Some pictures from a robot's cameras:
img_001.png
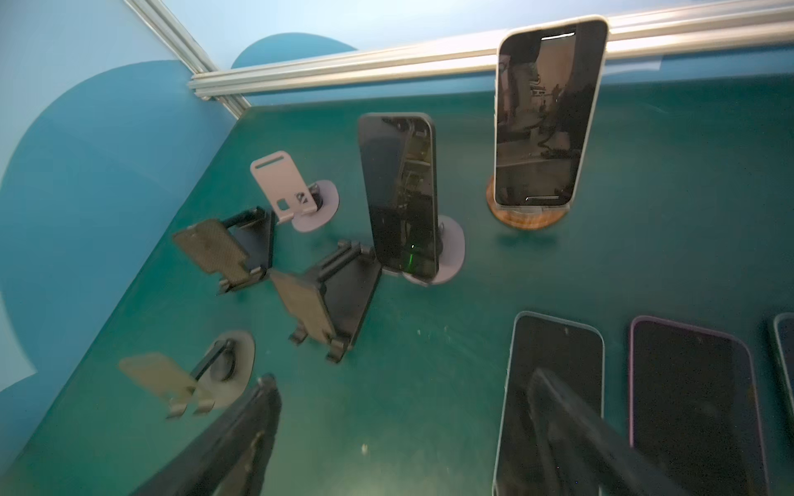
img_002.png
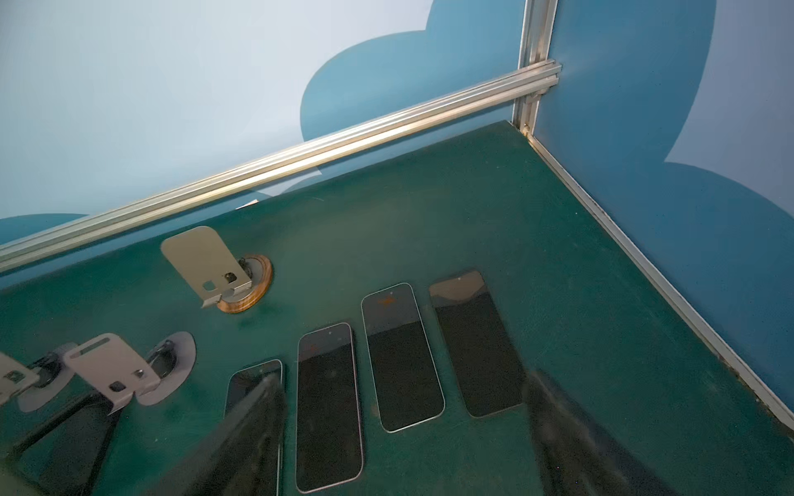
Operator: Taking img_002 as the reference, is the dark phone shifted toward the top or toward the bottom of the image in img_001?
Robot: Toward the top.
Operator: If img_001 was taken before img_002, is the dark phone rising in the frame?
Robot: No.
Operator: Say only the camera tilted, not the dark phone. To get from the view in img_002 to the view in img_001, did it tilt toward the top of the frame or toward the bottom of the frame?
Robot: Toward the bottom of the frame.
